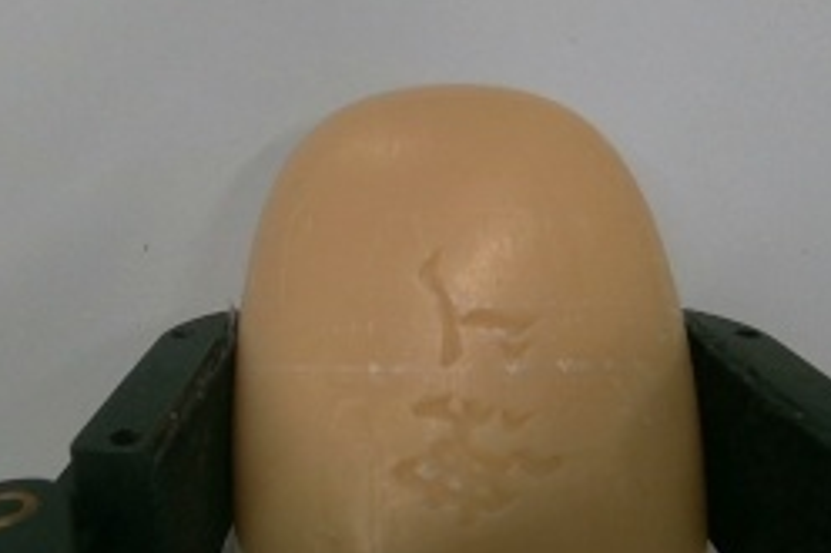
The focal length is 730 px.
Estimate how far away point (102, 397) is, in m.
0.108
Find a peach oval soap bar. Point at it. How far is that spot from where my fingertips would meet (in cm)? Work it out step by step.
Where the fingertips would meet: pixel (444, 370), depth ≈ 11.4 cm
Peach oval soap bar: pixel (467, 464), depth ≈ 7.1 cm
Ahead = object depth - fingertip depth = 7.1 - 11.4 = -4.3 cm
Right of the fingertips ≈ -0.1 cm
Down from the fingertips ≈ 0.6 cm
Distance = √(ahead² + right² + down²) = √((-4.3)² + (-0.1)² + 0.6²) = 4.3 cm
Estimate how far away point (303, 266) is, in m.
0.080
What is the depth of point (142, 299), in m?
0.112
